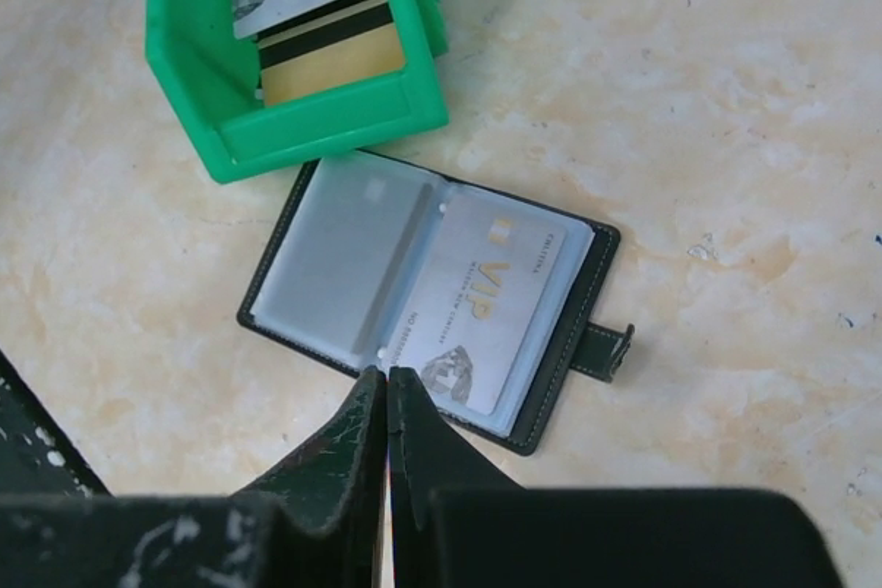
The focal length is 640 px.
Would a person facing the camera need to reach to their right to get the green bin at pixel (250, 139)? Yes
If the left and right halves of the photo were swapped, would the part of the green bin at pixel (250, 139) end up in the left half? No
